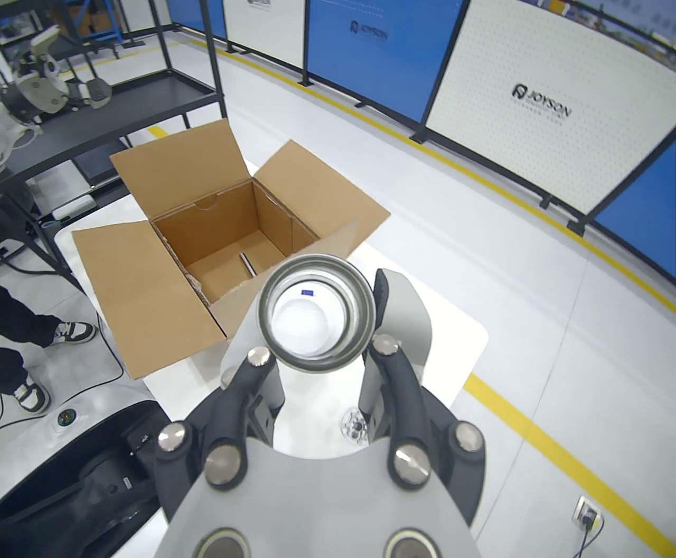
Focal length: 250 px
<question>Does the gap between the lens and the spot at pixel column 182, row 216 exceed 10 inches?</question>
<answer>Yes.</answer>
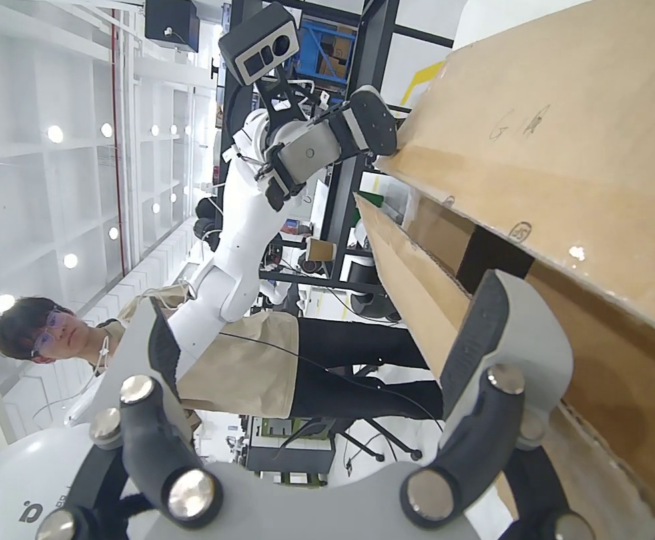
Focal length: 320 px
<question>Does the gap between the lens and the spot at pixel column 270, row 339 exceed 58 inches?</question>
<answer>No.</answer>
